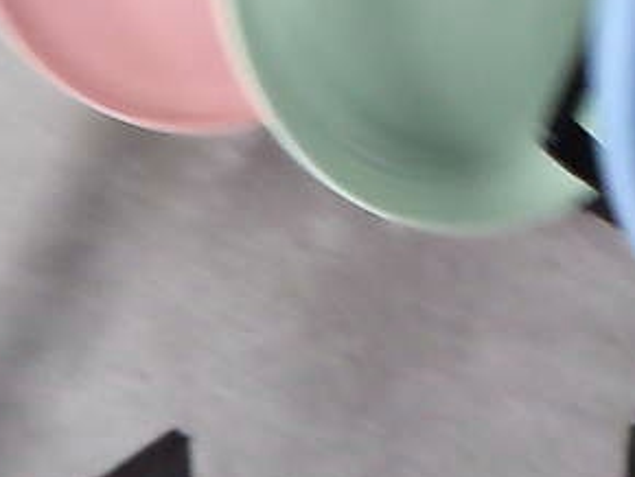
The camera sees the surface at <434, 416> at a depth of 16.3 inches.
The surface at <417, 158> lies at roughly 14.7 inches from the camera.
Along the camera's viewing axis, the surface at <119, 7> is 18.7 inches out.
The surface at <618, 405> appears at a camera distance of 14.7 inches.
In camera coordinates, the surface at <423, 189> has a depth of 14.5 inches.
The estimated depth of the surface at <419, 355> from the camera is 16.8 inches.
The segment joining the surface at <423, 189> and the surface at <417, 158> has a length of 0.5 inches.
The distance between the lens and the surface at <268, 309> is 19.0 inches.
